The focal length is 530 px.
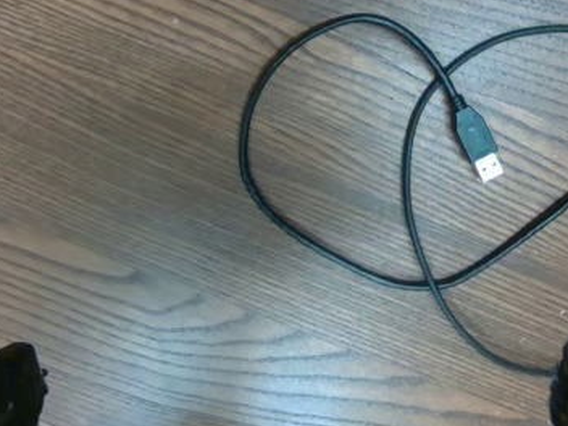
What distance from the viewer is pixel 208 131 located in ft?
0.930

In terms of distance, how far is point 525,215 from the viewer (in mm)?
286

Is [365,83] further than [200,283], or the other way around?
[200,283]

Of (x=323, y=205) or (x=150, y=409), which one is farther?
(x=150, y=409)

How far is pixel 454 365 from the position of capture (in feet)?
1.024

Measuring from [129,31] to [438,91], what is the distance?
164 mm

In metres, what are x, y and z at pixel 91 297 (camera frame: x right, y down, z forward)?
(-0.113, 0.049, 0.314)

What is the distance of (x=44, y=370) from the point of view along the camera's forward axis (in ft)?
1.079

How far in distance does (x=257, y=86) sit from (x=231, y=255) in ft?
0.315

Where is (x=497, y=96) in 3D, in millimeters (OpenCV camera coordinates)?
(113, -62, 269)

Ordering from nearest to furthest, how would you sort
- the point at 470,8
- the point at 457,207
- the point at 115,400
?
the point at 470,8 < the point at 457,207 < the point at 115,400

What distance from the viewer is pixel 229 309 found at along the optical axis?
0.311m

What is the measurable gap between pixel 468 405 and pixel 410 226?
0.121m

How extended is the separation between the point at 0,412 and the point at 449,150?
243 millimetres

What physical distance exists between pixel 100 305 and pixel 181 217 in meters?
0.075

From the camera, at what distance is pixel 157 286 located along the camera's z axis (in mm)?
309

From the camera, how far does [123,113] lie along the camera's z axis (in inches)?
11.17

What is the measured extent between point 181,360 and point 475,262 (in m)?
0.182

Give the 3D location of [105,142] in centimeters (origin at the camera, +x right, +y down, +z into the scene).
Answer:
(-9.7, -3.9, 28.8)

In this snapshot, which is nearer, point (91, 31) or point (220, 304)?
point (91, 31)

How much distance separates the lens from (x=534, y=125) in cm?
27.2

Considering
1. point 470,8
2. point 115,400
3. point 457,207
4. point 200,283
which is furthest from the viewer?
point 115,400

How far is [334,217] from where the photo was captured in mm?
292
